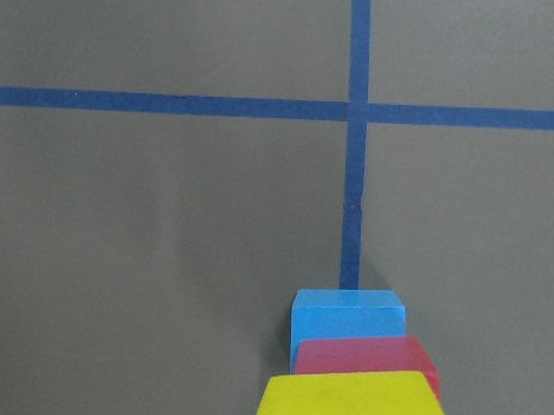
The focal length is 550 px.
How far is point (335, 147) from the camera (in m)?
0.283
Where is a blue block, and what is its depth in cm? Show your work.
Position in the image: (324, 314)
Edges: (291, 329), (406, 329)
Span in the image = 406 - 291 = 115 px
True span ≈ 4.8 cm
Depth = focal length × true span / span in the image = 550 × 4.8 / 115 = 23.0 cm
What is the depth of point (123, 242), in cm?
28.4
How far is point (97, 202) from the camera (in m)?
0.284
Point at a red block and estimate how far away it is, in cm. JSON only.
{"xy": [363, 354], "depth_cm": 21.0}
